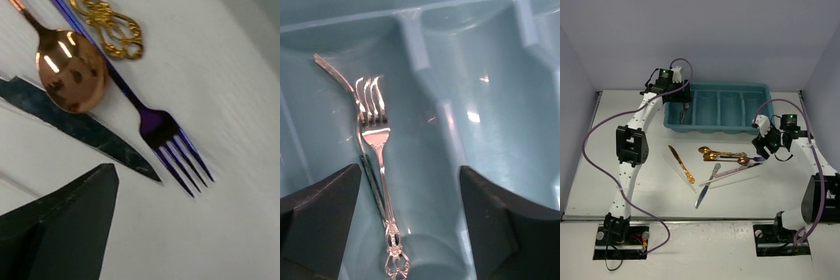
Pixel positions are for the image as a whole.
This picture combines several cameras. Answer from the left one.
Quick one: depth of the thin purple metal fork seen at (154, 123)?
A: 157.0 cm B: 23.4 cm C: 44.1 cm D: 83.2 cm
B
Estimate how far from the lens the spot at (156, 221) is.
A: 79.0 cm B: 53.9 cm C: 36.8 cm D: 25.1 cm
D
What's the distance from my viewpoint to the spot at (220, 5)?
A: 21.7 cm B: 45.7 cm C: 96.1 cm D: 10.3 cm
A
